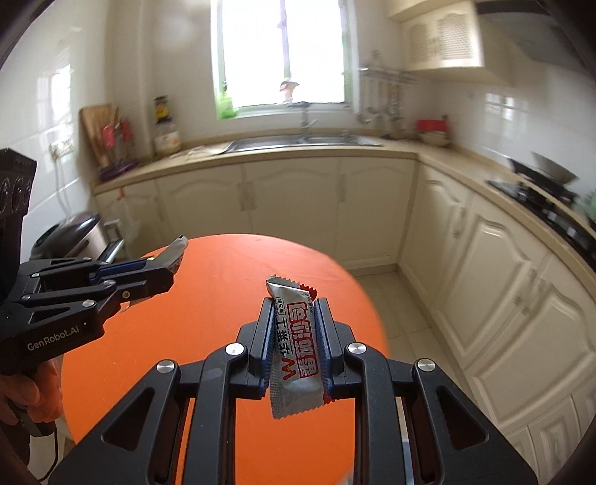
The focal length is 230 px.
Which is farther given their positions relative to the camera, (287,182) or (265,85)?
(265,85)

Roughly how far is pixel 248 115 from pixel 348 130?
2.237 feet

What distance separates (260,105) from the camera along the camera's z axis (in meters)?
1.328

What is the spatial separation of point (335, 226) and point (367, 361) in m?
1.119

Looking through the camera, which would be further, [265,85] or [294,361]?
[265,85]

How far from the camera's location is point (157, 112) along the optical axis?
3.564ft

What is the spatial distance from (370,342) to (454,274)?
821 mm

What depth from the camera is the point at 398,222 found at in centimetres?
119.5

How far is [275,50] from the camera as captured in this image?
1.150m

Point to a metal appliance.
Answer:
(70, 239)

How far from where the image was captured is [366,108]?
4.326 feet

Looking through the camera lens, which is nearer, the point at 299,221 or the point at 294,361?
the point at 294,361

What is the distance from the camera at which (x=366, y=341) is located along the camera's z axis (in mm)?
283

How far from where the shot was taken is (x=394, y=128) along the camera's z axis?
4.555 feet

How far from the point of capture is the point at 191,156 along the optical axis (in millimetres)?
1012

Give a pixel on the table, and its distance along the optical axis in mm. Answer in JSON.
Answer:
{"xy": [208, 299], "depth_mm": 365}

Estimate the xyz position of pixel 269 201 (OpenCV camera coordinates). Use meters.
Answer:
(-0.107, -0.206, 1.046)

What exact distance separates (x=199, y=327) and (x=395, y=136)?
65.28 inches

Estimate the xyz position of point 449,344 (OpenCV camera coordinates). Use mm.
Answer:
(754, 472, 836)

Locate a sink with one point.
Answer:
(298, 142)
